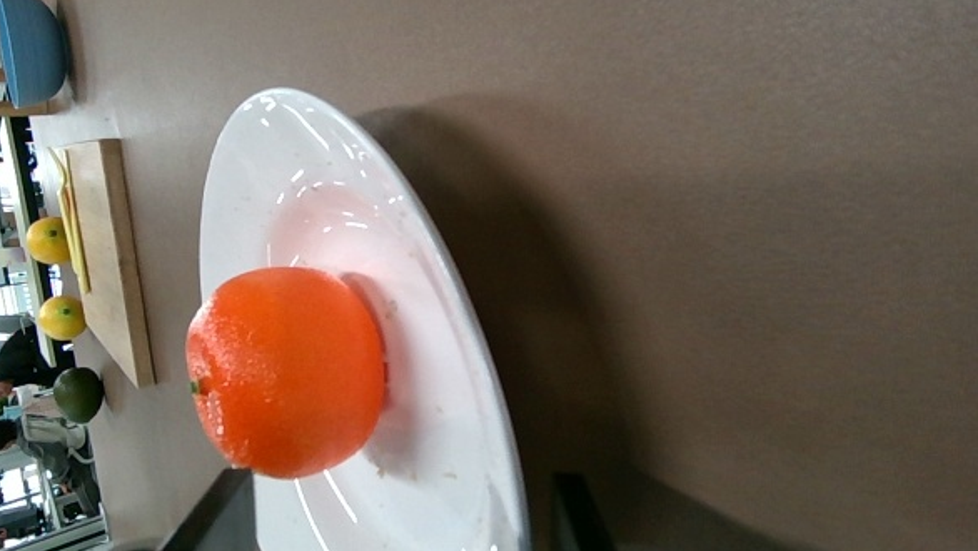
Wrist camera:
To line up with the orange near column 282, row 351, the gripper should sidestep left.
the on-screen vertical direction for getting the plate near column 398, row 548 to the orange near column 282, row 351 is up
